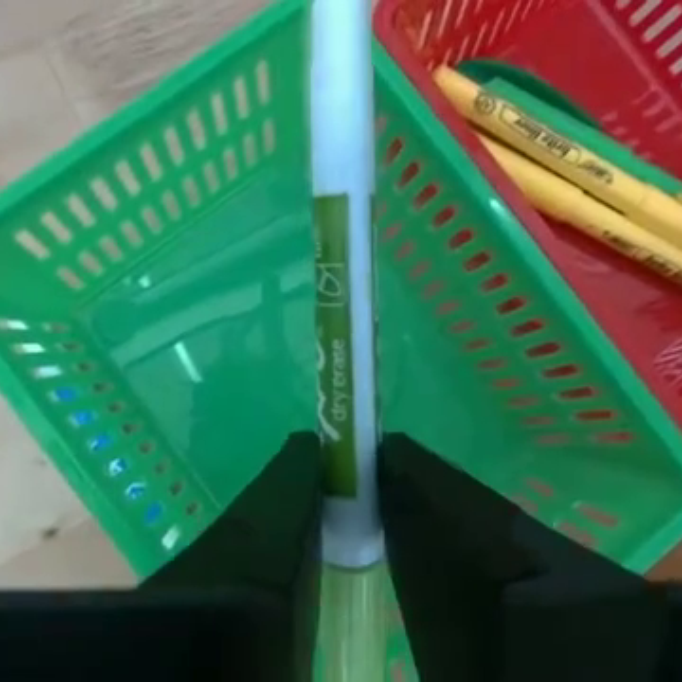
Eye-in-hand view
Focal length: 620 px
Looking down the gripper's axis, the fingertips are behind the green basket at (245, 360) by 7.1 centimetres.
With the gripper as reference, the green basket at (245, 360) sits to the left.
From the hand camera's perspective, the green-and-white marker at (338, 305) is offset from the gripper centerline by 2.8 centimetres up.
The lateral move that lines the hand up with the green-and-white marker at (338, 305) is 0.2 centimetres left.
